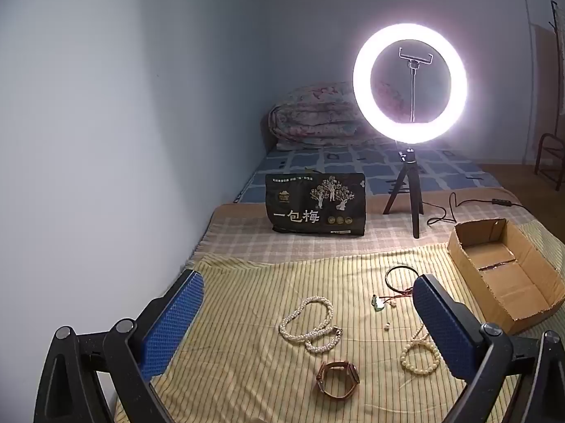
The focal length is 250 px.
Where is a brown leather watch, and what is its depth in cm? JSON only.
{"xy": [351, 371], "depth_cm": 28.3}
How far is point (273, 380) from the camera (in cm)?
29.4
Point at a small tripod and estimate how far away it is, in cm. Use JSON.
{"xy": [410, 167], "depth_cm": 54.6}
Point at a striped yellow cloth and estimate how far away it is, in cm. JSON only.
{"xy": [233, 371], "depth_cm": 30.9}
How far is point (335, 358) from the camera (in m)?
0.320
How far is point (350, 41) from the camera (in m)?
1.437
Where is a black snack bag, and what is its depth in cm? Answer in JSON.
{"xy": [303, 203], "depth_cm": 59.3}
